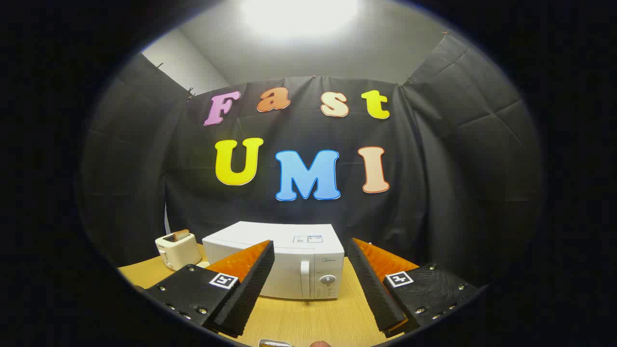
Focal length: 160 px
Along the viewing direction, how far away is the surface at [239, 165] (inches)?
32.0 inches or so.
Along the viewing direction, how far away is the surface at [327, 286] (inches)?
12.7 inches or so.
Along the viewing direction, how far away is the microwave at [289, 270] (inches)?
12.7 inches or so.
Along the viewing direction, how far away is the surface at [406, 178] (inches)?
30.2 inches or so.
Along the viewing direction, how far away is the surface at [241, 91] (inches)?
35.5 inches or so.
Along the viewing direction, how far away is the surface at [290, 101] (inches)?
34.5 inches or so.
